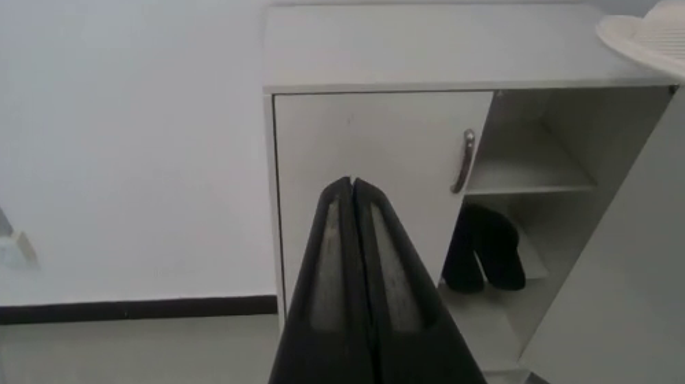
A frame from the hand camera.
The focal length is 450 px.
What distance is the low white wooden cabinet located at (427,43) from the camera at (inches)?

25.7 inches.

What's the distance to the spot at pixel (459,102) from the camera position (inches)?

22.7 inches.

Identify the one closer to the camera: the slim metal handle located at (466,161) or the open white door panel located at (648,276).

The slim metal handle.

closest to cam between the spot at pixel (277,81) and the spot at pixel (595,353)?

The spot at pixel (277,81).

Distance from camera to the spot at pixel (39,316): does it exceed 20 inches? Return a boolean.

True

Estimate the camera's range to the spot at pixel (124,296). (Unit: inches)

46.9 inches.

